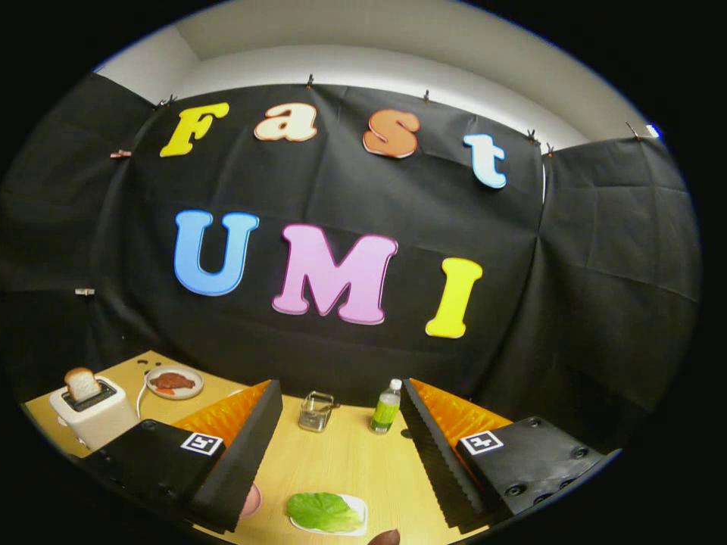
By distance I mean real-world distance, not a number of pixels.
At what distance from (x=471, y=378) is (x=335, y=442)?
1.946ft

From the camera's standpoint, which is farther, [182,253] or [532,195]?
[532,195]

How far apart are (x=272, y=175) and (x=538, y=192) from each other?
1.142 meters

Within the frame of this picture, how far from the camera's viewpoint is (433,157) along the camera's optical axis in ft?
2.742

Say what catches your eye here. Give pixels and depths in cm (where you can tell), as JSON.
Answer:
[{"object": "bread slice", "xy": [82, 384]}, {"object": "pale wooden bench", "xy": [340, 455], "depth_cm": 44.4}, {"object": "toaster", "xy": [92, 412]}, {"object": "white tray", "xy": [357, 505]}]

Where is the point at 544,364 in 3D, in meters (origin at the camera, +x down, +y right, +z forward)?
(0.387, 0.703, 0.696)

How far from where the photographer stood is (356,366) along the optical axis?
772mm

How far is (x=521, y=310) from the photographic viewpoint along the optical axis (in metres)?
0.836

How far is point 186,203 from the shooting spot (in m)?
0.724

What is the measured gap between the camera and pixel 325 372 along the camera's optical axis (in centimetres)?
76.1

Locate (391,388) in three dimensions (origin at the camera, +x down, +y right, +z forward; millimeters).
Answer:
(336, 75, 563)

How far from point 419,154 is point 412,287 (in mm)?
571

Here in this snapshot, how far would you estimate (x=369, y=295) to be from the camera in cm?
77.7

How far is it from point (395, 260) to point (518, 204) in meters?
0.630

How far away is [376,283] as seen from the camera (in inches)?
30.70

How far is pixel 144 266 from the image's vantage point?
2.296ft

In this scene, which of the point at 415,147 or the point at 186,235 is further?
the point at 415,147
